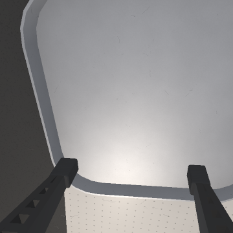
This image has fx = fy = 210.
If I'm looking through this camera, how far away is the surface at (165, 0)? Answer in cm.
14.6 cm
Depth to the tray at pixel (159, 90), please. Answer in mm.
175 mm
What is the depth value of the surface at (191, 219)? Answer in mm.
234 mm
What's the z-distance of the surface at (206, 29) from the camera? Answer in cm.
14.6 cm
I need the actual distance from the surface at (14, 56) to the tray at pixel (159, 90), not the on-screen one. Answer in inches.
5.1 in
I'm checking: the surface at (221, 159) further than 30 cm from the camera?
no
